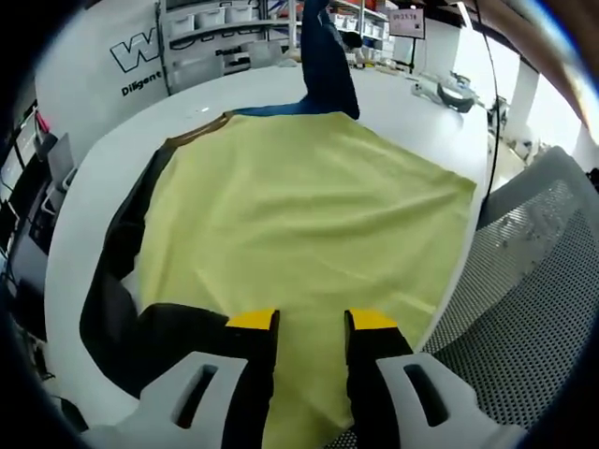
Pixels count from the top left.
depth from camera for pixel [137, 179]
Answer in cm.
It's roughly 22 centimetres from the lens.
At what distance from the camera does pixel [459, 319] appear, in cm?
11 centimetres or so.
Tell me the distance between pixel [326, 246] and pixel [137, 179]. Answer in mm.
Close to 302 millimetres.
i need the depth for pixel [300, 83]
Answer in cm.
Looks like 51 centimetres.
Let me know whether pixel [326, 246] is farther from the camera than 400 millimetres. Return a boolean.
False
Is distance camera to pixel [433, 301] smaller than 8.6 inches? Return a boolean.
True
